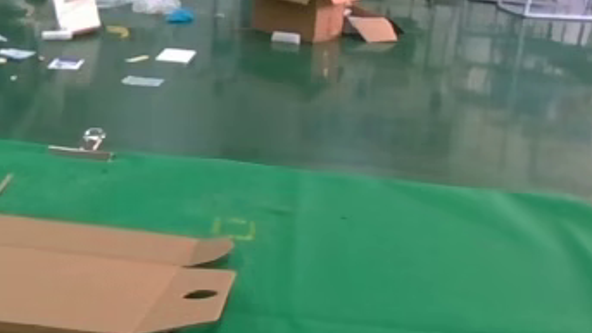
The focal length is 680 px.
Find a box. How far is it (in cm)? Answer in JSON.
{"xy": [292, 2], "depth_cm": 400.9}
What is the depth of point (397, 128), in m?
2.979
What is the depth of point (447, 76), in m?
3.660
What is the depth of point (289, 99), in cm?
322.5
